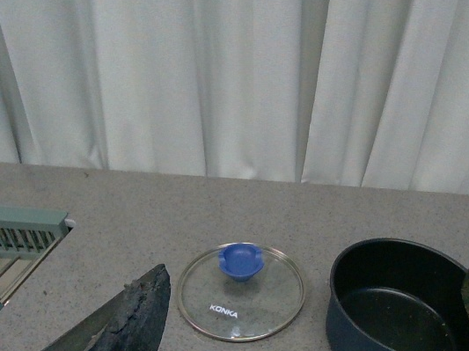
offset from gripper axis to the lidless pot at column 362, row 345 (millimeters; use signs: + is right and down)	[67, 209]
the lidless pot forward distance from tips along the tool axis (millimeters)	148
